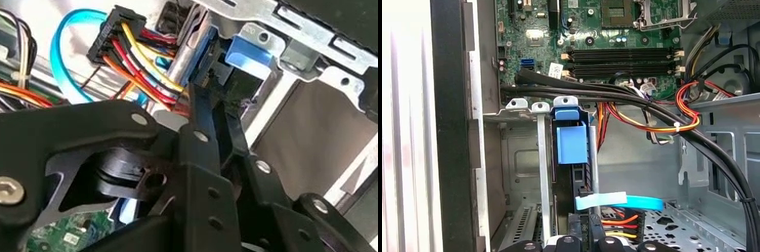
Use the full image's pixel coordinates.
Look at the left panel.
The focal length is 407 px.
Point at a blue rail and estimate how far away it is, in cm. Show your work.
Pixel: (244, 51)
Endpoints: (228, 48), (270, 68)
Apparent size = sqrt((270 - 228)**2 + (68 - 48)**2) = 47 px
Real size ~ 1.7 cm
Depth = focal length * real size / apparent size = 407 * 1.7 / 47 = 14.7 cm
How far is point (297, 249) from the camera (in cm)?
8.7
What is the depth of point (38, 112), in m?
0.093
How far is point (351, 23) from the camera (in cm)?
12.9
